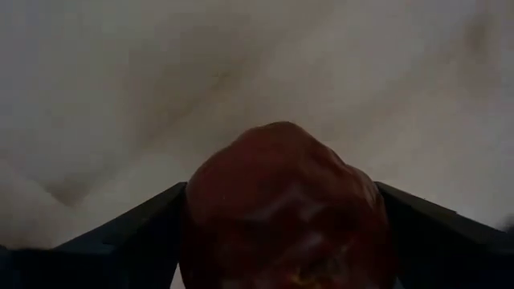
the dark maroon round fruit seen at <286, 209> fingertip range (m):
0.043
